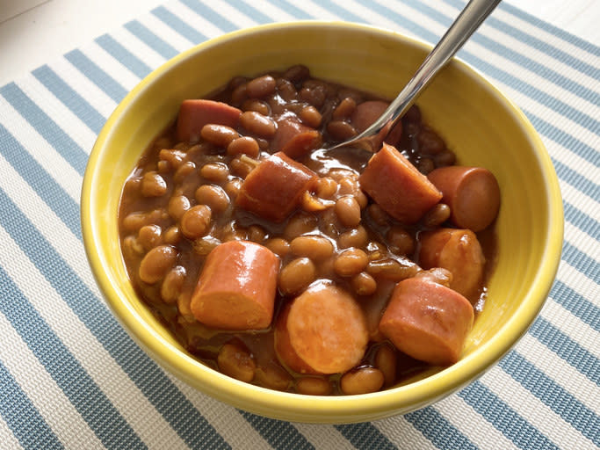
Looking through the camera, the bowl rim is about 24 cm away.
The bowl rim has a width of 13 cm.
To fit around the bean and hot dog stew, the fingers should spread 12 cm.
